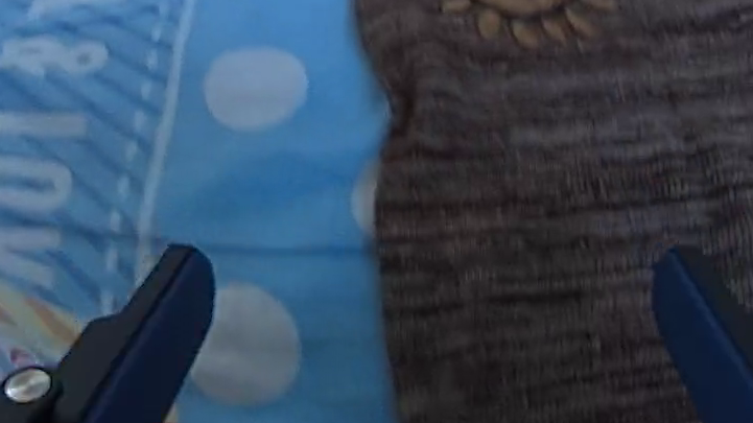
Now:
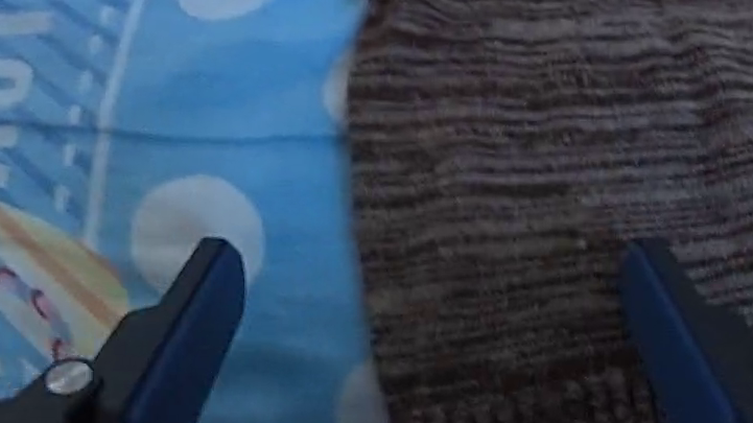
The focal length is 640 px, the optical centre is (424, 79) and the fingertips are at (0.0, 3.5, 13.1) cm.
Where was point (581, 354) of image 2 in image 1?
out of view
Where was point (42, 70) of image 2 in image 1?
[80, 173]
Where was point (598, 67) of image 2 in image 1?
[614, 172]
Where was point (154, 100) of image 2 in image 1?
[190, 208]
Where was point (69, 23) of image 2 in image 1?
[103, 127]
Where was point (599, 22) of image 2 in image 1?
[615, 125]
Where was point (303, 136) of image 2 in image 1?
[333, 247]
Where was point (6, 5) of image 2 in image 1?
[40, 105]
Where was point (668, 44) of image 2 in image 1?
[682, 144]
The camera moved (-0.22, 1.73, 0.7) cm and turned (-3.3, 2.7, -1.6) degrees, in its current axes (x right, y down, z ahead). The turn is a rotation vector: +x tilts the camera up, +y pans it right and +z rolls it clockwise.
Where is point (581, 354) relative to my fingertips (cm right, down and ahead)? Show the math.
Same point in image 1: out of view, so can't triangulate
Depth by eye ≈ 10.9 cm
Right of the camera ≈ 2.9 cm
Down from the camera ≈ 5.1 cm
Offset = (right, down, depth) - fingertips = (2.9, 5.1, 10.9) - (0.0, 3.5, 13.1) = (2.9, 1.6, -2.2) cm
Between the fingers? maybe
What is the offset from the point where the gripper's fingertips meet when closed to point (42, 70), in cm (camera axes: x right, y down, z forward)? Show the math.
Same point in image 1: (80, 173)
Lens distortion: too large to triangulate
Depth by eye ≈ 15.0 cm
Right of the camera ≈ -10.3 cm
Down from the camera ≈ -0.3 cm
Offset = (right, down, depth) - fingertips = (-10.3, -0.3, 15.0) - (0.0, 3.5, 13.1) = (-10.3, -3.8, 1.9) cm
Between the fingers? no
